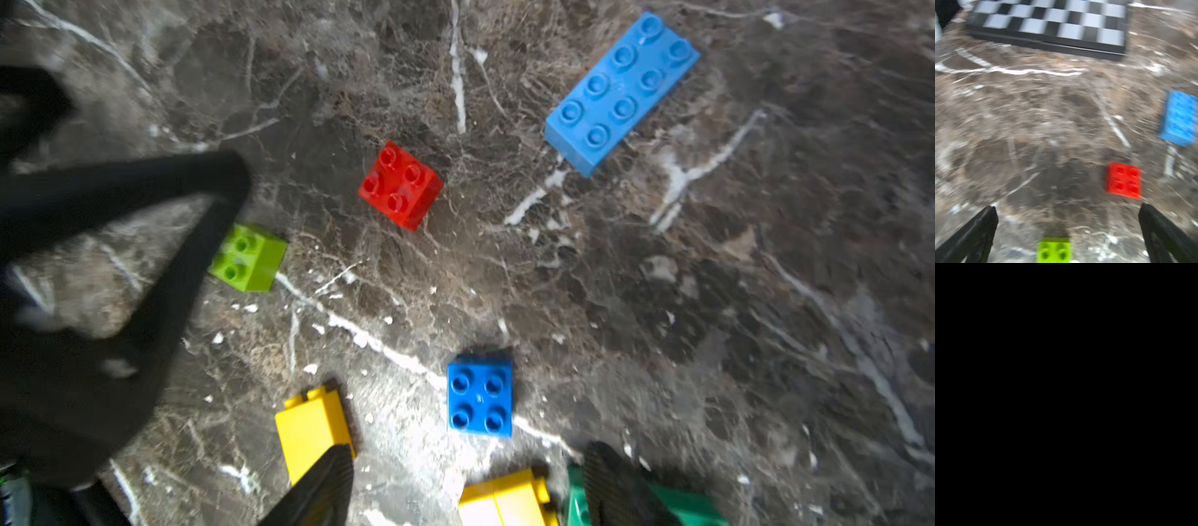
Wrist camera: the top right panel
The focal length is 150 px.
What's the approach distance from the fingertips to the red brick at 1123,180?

5.8 cm

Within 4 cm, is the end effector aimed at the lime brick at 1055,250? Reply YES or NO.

NO

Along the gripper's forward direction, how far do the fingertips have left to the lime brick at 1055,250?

1.2 cm

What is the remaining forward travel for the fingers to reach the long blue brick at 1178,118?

10.9 cm

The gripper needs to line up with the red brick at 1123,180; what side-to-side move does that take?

Right: 6.3 cm

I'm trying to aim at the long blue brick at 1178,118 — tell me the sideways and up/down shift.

Right: 14.3 cm and up: 1.3 cm

